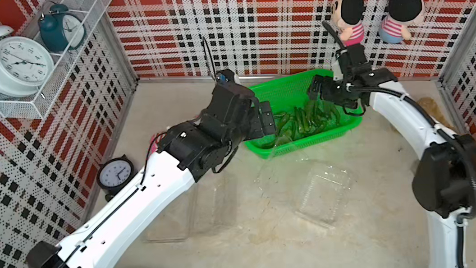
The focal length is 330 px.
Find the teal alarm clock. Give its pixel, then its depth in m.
(61, 30), 0.724 m
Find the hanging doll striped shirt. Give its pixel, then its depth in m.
(405, 6), 0.940 m
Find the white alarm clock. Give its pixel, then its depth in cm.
(8, 65), 62.3 cm
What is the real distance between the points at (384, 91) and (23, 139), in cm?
79.9
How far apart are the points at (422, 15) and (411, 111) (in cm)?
45.1
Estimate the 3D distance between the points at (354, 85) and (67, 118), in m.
0.77
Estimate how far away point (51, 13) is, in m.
0.72
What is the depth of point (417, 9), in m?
0.94
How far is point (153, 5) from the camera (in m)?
1.05
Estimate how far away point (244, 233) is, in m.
0.88
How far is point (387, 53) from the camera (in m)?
1.22
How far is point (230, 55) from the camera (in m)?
1.23
